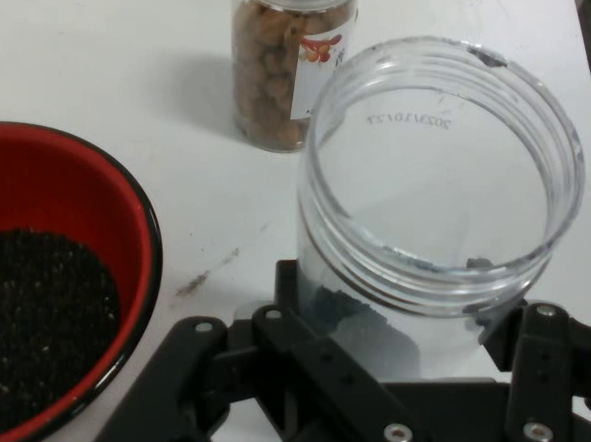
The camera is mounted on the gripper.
Would you say the surface at (267, 18) or the surface at (261, 237) is farther from the camera?
The surface at (261, 237)
How far from the camera would you say the surface at (5, 282) is?
0.276 m
Depth estimate for the surface at (177, 108), please.
0.369 m
Depth of the surface at (553, 85) from the viewer?
0.409 m
Need to know if the surface at (381, 439) is further from the camera than the surface at (233, 38). (Y/N)
N
